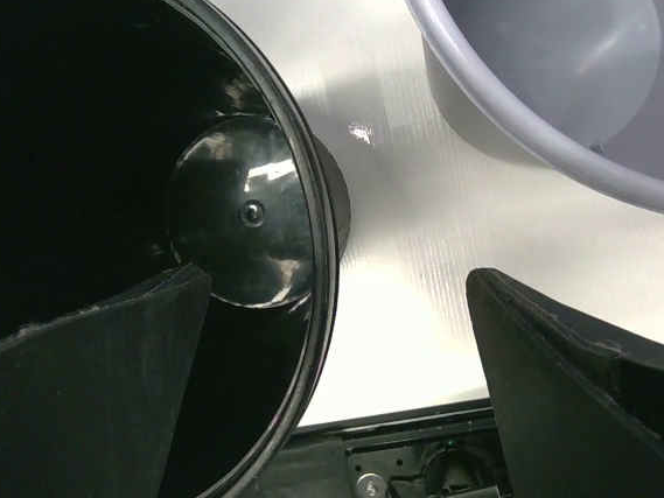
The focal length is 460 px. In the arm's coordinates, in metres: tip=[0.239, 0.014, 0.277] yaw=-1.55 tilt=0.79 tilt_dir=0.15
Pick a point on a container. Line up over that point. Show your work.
Container: at (581, 42)
Where the gripper would land: (339, 266)
Error right in the image ≈ 0.170 m
Error up in the image ≈ 0.147 m
Image right, in the arm's axes = (cos(yaw), sin(yaw)) = (cos(-1.55), sin(-1.55)) = (0.021, -1.000)
Image up, in the arm's axes = (-sin(yaw), cos(yaw)) = (1.000, 0.021)
Move = error right × image right + error up × image up = 0.170 × (0.021, -1.000) + 0.147 × (1.000, 0.021) = (0.151, -0.167) m
Target = tip + move = (0.239, 0.014) + (0.151, -0.167) = (0.390, -0.153) m
Length of the move = √(0.151² + (-0.167)²) = 0.225 m
Lined up already (within 0.02 m)? 0.225 ≥ 0.02, so no
